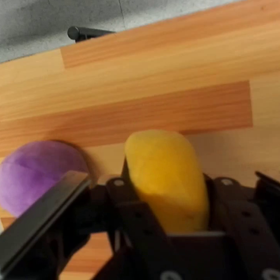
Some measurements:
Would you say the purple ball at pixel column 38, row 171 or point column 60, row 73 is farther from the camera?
Point column 60, row 73.
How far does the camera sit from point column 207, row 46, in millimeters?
~183 millimeters.
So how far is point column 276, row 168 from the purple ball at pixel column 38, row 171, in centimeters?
~15.4 centimeters.
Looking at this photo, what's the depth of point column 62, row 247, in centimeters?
~9.5 centimeters.
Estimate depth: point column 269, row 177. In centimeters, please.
~12.9 centimeters.
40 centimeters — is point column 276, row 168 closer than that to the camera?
Yep.
